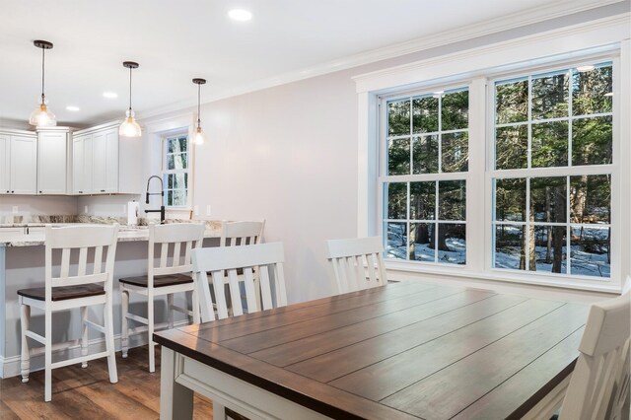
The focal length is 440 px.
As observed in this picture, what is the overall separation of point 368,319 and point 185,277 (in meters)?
2.14

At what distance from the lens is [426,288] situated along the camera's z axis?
219 centimetres

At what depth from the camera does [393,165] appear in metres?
3.66

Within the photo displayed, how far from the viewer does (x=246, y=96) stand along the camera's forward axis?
15.0ft

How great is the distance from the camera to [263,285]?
1.79m

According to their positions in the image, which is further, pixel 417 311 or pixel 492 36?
pixel 492 36

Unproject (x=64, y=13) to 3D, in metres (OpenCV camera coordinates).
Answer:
(-1.65, -1.29, 2.91)

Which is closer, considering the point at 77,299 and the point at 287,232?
the point at 77,299

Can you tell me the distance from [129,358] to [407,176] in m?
2.55

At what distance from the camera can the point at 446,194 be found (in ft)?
11.0

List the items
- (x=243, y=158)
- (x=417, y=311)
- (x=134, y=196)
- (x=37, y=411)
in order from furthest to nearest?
(x=134, y=196) → (x=243, y=158) → (x=37, y=411) → (x=417, y=311)

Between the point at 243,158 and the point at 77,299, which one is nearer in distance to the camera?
the point at 77,299

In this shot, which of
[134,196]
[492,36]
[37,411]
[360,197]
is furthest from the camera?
[134,196]

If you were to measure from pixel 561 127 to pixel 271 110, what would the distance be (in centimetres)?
254

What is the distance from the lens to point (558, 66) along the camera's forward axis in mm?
2850

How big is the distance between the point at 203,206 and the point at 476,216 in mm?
3092

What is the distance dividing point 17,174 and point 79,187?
90cm

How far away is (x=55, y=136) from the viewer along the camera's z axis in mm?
6676

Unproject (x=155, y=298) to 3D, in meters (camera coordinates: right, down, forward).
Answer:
(-1.36, 0.75, 3.74)

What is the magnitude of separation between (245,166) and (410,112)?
1823 millimetres

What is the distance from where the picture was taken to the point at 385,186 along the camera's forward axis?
369 centimetres

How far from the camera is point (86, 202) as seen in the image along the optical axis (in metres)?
7.11

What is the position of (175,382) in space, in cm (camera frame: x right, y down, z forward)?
(-40, 50, 128)
